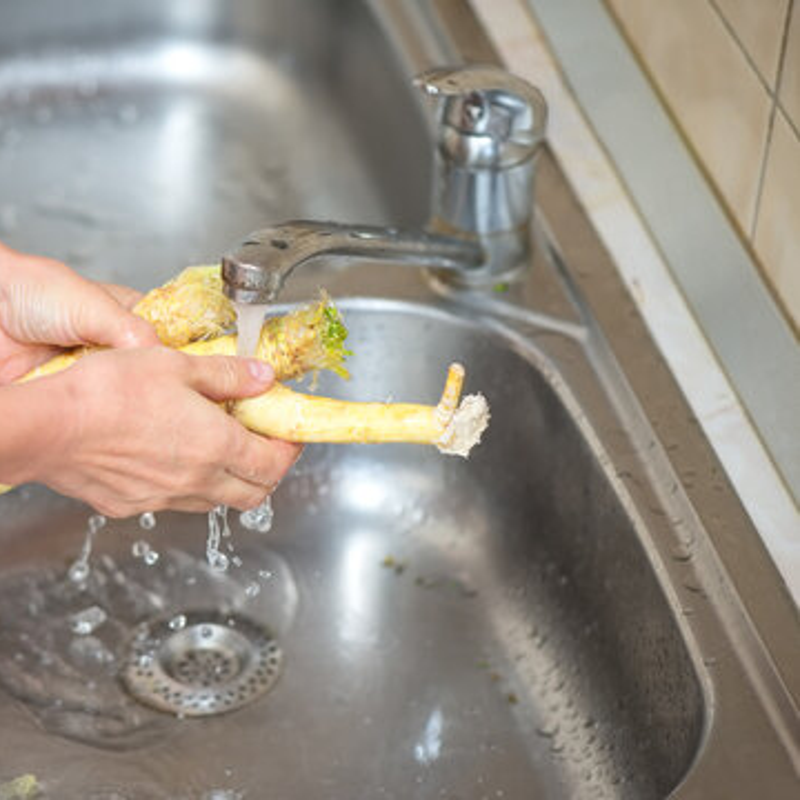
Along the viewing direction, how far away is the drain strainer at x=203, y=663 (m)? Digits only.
1.6
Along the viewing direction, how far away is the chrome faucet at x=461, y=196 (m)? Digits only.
1.6
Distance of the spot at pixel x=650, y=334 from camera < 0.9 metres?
Nope
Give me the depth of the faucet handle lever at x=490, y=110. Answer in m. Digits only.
1.5
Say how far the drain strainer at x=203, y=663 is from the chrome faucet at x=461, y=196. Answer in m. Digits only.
0.3
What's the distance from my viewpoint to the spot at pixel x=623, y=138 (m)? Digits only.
1.6
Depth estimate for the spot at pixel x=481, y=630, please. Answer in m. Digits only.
1.6
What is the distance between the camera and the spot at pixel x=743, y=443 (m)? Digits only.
1.5
